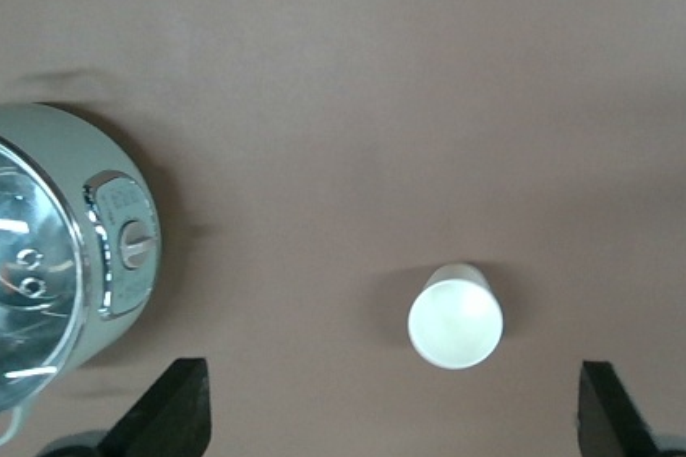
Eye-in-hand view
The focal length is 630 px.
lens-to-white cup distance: 0.518 m
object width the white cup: 0.077 m
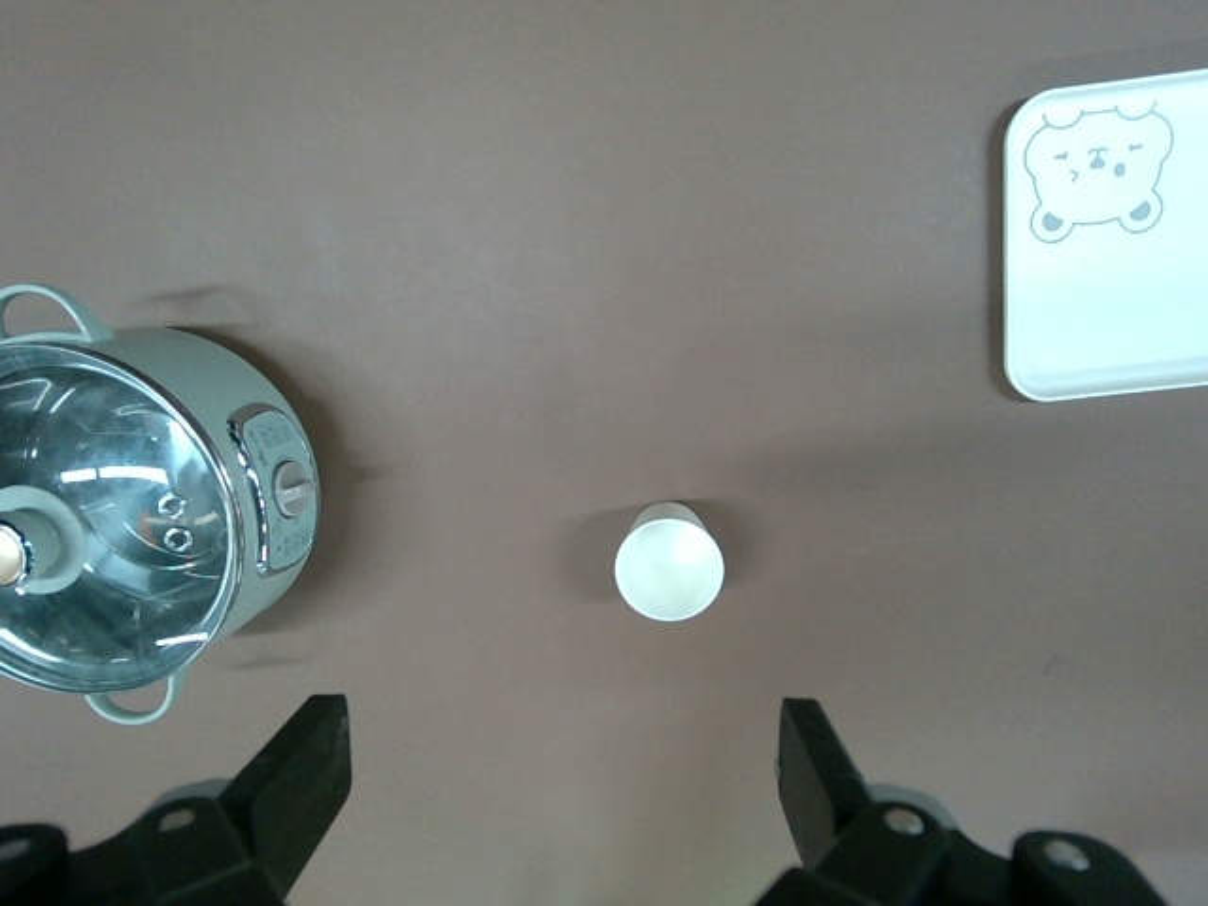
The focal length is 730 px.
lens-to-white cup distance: 0.514 m
